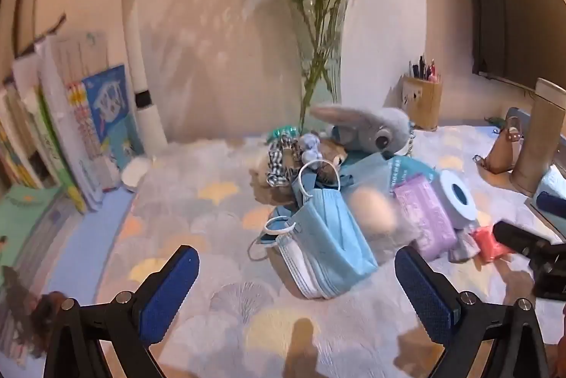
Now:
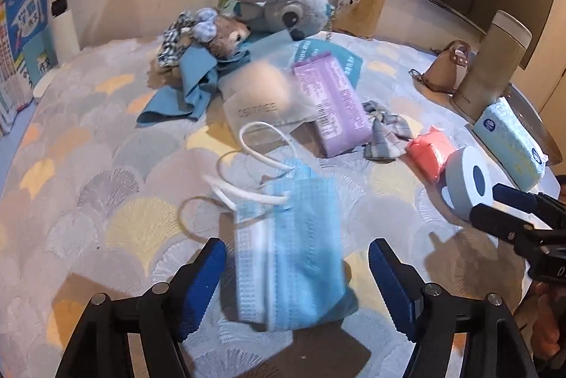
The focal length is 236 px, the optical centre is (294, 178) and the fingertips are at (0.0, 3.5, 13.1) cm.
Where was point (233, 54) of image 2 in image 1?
[338, 178]
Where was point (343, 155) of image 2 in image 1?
[434, 261]
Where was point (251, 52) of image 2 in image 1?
[353, 176]
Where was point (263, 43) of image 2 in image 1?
[362, 166]
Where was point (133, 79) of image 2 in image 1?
[238, 189]
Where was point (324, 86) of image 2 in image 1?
[419, 205]
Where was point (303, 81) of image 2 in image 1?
[403, 203]
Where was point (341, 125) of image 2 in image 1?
[433, 237]
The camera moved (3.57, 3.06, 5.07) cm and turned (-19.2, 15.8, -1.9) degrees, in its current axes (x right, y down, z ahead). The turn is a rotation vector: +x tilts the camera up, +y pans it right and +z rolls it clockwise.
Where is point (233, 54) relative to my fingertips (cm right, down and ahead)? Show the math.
In image 1: (338, 178)
Lens distortion: too large to triangulate
Depth by eye ~ 18.7 cm
Right of the camera ~ -5.6 cm
Down from the camera ~ -11.2 cm
Offset = (right, down, depth) - fingertips = (-5.6, -11.2, 18.7) - (0.0, 3.5, 13.1) = (-5.6, -14.7, 5.6) cm
Between the fingers? no
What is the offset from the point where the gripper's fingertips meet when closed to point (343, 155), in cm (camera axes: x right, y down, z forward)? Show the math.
In image 1: (434, 261)
Lens distortion: too large to triangulate
Depth by eye ~ 18.5 cm
Right of the camera = (x - centre x) * depth / focal length = (343 - 294) * 18.5 / 236 = 3.8 cm
Down from the camera = (y - centre y) * depth / focal length = (155 - 178) * 18.5 / 236 = -1.8 cm
Offset = (right, down, depth) - fingertips = (3.8, -1.8, 18.5) - (0.0, 3.5, 13.1) = (3.8, -5.3, 5.4) cm
Between the fingers? no
